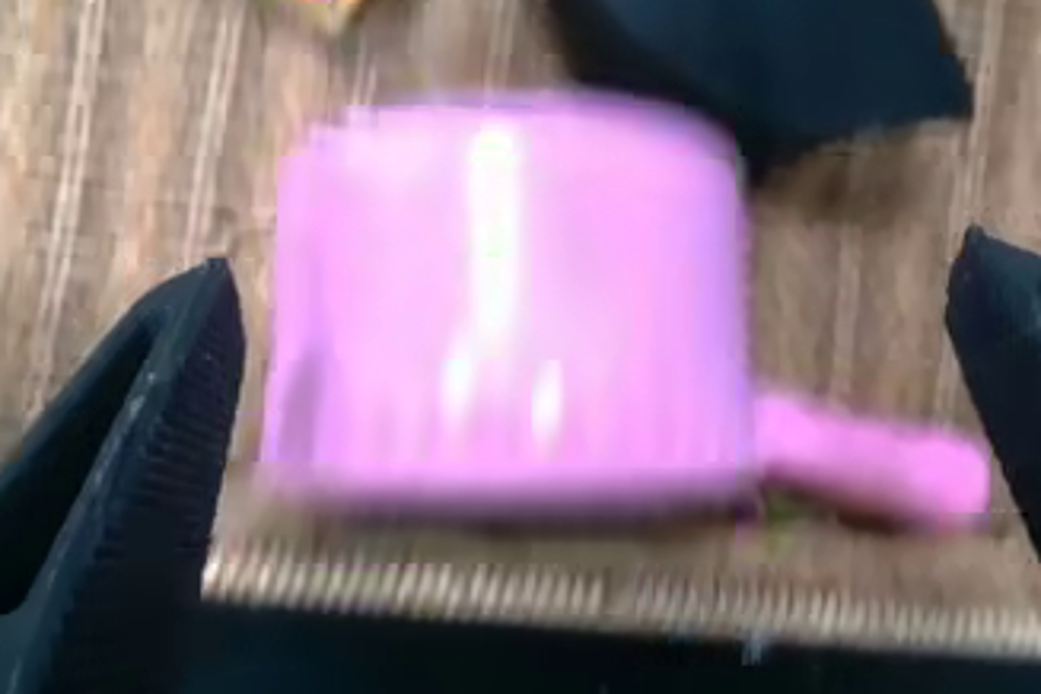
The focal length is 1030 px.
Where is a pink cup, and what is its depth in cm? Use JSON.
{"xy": [507, 307], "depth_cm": 14.8}
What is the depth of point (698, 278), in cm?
15.8
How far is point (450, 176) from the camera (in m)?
0.148
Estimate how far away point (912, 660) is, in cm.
25.1
